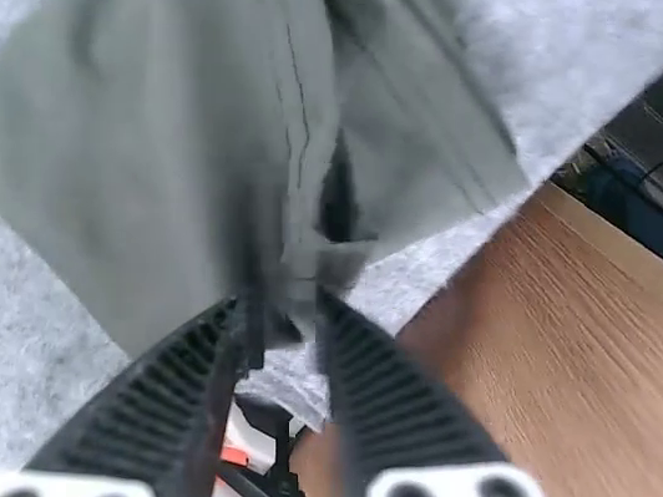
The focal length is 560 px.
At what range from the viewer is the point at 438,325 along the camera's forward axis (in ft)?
1.42

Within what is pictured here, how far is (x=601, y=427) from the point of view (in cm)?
27.6

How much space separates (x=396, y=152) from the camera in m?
0.20

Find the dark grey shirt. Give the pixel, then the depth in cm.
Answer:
(182, 130), 19.3 cm

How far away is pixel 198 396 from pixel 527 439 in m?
0.26

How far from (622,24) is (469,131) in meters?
0.07

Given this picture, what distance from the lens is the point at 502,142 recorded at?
193 millimetres

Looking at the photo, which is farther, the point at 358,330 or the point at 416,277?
the point at 416,277

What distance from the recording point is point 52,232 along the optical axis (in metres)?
0.21

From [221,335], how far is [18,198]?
0.14 metres

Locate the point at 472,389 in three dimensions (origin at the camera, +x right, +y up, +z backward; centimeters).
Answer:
(8.8, -8.8, -36.3)

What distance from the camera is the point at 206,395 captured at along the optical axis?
0.10 metres

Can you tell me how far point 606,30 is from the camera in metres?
0.21

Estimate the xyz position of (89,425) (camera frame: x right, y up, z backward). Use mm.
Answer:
(-38, -28, -89)

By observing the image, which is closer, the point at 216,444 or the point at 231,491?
the point at 216,444

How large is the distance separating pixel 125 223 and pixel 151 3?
3.10 inches

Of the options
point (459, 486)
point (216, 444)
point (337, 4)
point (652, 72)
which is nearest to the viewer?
point (459, 486)

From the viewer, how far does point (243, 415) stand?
0.27 metres
